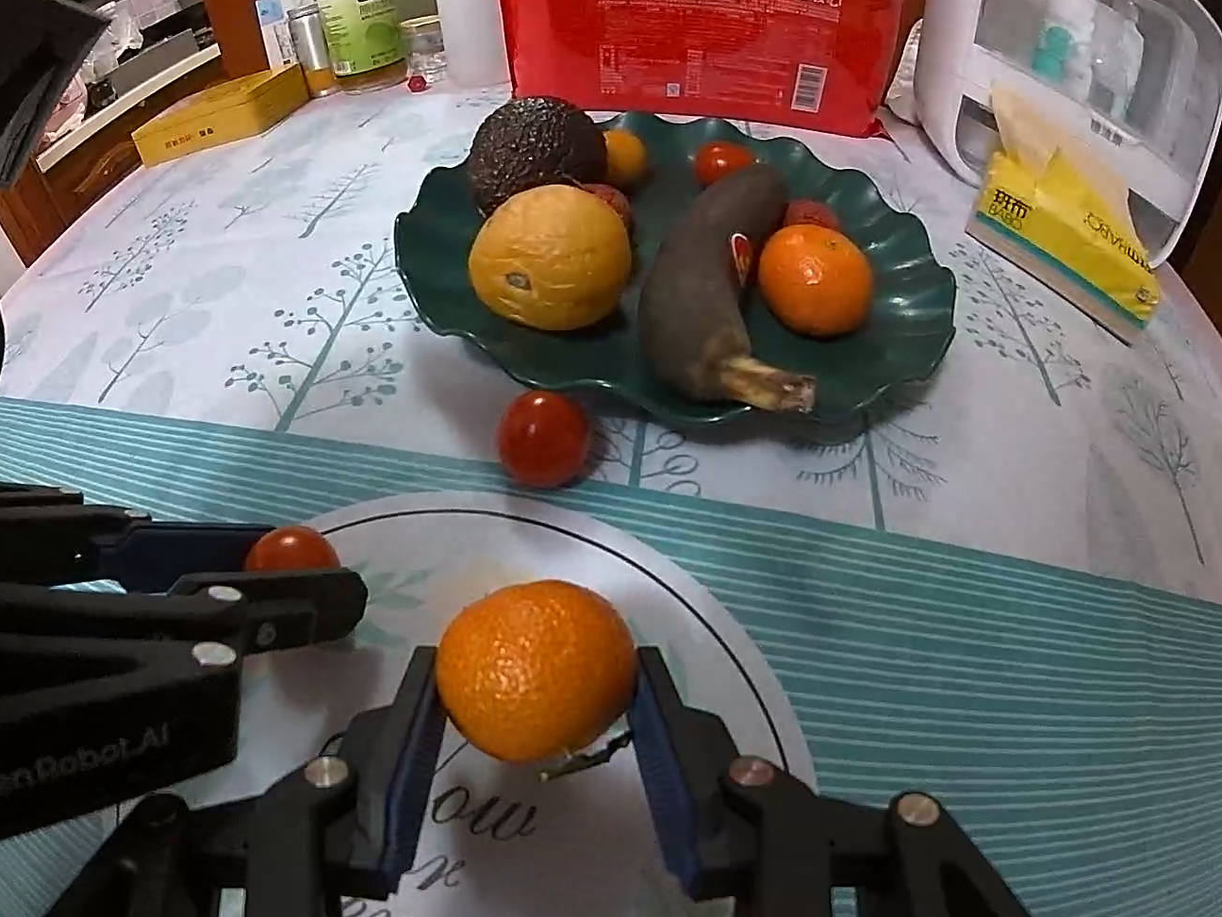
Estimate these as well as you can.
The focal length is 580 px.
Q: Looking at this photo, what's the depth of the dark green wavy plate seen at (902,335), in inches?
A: roughly 7.0 in
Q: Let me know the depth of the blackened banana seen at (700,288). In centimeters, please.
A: roughly 16.4 cm
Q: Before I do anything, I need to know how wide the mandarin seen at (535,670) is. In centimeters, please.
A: roughly 3.8 cm
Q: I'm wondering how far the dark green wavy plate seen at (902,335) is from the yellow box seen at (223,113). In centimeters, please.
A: roughly 57.7 cm
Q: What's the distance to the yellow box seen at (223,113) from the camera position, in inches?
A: roughly 15.4 in
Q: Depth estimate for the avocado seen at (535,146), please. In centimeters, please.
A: roughly 20.5 cm
